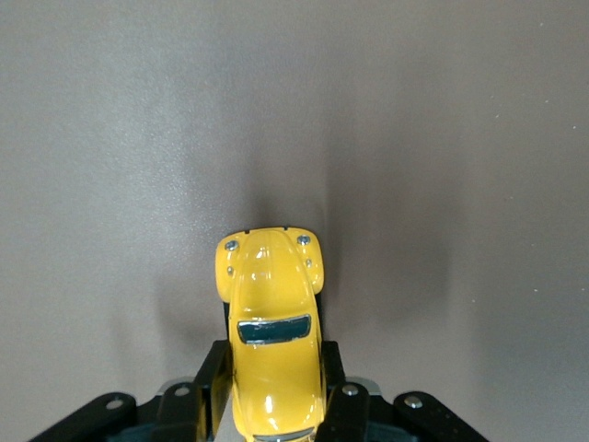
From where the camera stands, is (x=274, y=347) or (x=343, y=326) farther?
(x=343, y=326)

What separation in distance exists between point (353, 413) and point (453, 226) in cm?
11.3

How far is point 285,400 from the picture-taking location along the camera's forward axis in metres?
0.143

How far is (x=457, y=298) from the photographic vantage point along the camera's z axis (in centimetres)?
18.6

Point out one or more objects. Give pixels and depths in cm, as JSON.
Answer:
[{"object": "car", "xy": [271, 332], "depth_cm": 14.2}]

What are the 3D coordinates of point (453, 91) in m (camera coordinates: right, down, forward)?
(0.075, -0.064, 0.170)

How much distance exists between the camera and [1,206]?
0.505 ft

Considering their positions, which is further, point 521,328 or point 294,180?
point 521,328

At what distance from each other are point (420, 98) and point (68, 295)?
0.188 meters

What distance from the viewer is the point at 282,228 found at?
158 mm

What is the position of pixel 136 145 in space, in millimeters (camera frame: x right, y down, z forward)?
(-71, -35, 157)

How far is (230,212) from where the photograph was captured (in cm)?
16.6

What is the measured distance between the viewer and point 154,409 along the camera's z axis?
0.115 metres

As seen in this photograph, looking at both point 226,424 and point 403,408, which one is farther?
point 226,424

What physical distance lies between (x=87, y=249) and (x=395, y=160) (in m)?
0.149

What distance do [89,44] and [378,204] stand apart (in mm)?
146

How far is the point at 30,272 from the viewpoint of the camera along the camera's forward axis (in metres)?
0.159

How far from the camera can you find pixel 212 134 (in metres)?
0.160
